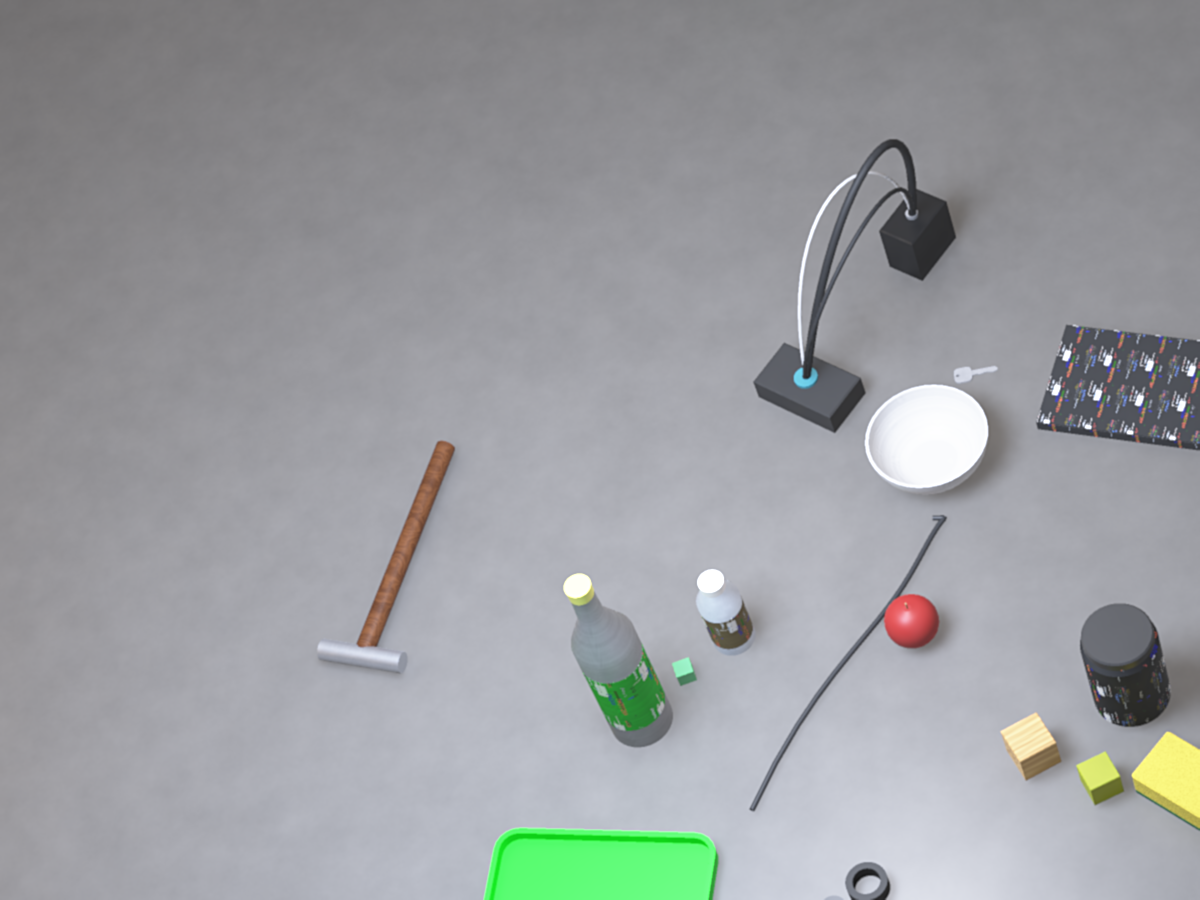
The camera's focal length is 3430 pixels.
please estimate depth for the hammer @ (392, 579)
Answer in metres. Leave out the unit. 4.24
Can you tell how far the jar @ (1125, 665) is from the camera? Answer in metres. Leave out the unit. 3.78
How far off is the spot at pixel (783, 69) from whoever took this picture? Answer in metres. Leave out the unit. 4.58
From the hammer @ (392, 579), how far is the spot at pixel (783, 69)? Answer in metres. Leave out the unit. 0.90
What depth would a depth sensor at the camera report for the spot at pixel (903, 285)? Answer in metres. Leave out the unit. 4.32
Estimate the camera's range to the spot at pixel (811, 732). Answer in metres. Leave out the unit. 3.99
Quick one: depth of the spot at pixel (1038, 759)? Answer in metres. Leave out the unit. 3.86
